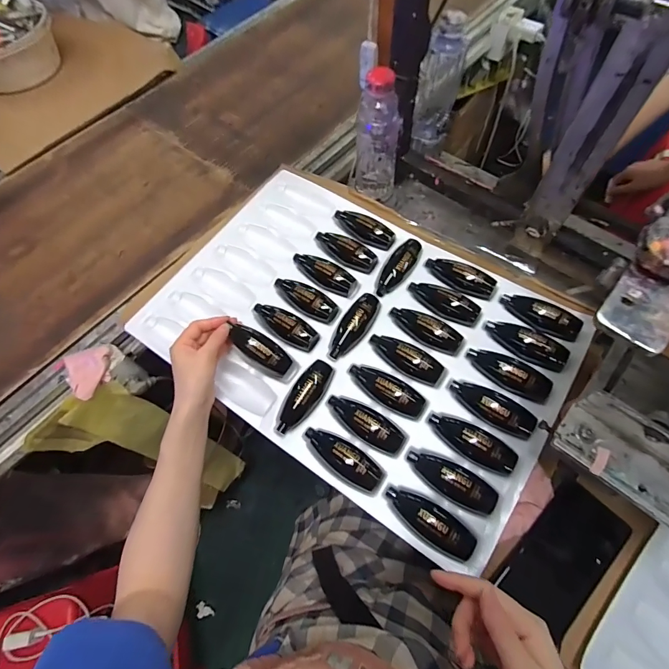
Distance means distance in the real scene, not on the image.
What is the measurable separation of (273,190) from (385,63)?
24.7cm

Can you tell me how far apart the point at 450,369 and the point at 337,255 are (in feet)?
0.795

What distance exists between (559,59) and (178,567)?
0.717 m

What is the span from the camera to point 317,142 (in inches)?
32.51

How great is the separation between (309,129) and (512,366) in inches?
26.56

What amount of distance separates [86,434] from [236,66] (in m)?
0.932

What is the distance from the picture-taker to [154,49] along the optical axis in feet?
3.118

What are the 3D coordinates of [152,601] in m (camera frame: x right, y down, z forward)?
(-0.174, 0.256, 0.367)

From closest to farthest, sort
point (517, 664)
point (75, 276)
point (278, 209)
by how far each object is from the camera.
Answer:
1. point (517, 664)
2. point (278, 209)
3. point (75, 276)

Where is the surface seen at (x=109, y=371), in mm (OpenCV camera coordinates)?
(-354, 58, 601)

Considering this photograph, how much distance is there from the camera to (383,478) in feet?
1.482

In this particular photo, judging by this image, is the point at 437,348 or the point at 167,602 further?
the point at 437,348

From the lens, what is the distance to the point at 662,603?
0.378m

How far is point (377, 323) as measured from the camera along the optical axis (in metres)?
0.529

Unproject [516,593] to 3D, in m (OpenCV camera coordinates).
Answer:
(0.329, 0.470, 0.694)

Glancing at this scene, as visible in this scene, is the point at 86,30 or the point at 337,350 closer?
the point at 337,350

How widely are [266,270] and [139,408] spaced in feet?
1.243

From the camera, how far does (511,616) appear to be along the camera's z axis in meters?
0.285

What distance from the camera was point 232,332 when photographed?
0.512 metres

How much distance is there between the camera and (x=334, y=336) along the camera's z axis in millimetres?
528

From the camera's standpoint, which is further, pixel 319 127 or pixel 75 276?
pixel 319 127

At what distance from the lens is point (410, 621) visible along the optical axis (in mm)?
437

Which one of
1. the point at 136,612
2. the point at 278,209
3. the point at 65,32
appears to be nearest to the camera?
the point at 136,612
